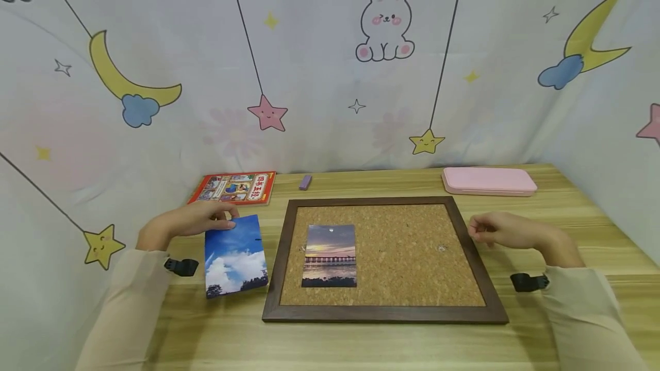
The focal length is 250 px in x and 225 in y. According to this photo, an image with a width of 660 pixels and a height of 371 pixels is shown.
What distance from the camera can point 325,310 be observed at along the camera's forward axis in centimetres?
42.9

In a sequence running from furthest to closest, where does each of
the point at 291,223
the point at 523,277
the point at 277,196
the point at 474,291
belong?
the point at 277,196 > the point at 291,223 > the point at 474,291 > the point at 523,277

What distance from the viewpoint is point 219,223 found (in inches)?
18.22

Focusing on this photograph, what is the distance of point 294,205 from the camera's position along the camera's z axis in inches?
24.31

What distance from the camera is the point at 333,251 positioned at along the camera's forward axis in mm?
514

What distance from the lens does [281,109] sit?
1.945 ft

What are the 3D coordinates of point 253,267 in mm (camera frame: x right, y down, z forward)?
(-146, 164, 456)

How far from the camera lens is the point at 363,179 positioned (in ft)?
2.28

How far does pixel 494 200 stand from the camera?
1.929 ft

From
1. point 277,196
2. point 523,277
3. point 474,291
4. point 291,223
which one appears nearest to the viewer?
point 523,277

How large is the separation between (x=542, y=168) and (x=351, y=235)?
0.57m

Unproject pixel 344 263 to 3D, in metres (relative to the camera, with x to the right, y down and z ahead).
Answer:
(0.020, 0.171, 0.494)

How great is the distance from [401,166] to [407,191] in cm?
10.7

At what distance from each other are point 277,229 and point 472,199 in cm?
46.0

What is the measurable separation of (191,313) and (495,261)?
0.56 metres

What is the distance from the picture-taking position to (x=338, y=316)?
0.42 metres

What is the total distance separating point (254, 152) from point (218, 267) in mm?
355

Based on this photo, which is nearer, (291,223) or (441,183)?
(291,223)

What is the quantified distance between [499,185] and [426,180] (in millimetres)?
164

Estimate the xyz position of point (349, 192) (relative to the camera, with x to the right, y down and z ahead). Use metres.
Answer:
(0.038, 0.019, 0.648)

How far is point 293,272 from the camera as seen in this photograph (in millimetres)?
482

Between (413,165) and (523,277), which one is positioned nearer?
(523,277)

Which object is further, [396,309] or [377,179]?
[377,179]
